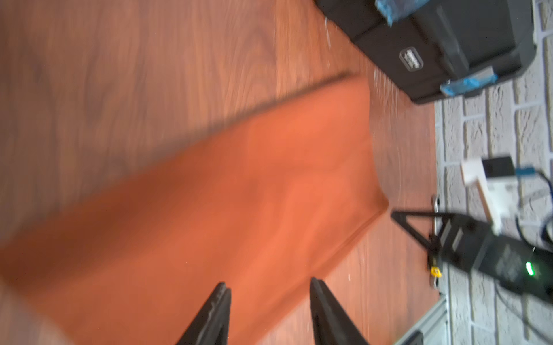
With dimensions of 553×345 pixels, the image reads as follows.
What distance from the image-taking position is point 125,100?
152 millimetres

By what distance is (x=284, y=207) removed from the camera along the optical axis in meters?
0.23

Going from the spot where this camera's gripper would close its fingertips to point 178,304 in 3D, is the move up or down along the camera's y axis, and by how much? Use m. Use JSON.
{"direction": "down", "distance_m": 0.053}

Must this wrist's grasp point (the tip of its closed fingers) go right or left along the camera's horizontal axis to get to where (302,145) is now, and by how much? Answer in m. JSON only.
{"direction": "right", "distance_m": 0.040}

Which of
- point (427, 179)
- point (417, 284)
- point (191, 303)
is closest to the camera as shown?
point (191, 303)

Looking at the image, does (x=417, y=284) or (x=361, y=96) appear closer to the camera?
(x=361, y=96)

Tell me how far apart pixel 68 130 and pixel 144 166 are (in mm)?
49

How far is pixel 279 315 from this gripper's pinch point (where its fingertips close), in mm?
165

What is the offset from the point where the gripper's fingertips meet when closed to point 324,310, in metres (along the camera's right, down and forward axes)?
(0.019, -0.004, -0.023)

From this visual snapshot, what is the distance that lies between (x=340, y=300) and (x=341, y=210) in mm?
127

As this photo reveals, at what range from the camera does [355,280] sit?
319 mm

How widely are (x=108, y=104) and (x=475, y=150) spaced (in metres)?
0.79

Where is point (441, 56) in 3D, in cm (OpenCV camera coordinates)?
(27.8, -18.7, 31.8)

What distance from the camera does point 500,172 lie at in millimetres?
245

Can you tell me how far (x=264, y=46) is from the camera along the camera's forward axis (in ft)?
0.76

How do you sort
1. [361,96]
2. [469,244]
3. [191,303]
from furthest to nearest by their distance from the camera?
[361,96], [469,244], [191,303]

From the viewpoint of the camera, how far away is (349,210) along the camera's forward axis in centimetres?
31.3

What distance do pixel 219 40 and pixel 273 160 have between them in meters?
0.13

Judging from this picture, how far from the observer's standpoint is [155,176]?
0.532 feet

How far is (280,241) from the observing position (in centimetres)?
22.9

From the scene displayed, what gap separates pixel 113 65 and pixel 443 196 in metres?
0.79

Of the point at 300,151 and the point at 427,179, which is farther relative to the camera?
the point at 427,179

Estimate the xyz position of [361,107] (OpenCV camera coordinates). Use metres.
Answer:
(0.154, -0.112, 0.335)

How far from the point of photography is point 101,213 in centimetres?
14.2

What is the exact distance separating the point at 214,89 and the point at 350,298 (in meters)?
0.34

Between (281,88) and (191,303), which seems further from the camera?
(281,88)

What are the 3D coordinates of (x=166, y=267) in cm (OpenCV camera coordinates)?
(-8.9, 7.1, 16.4)
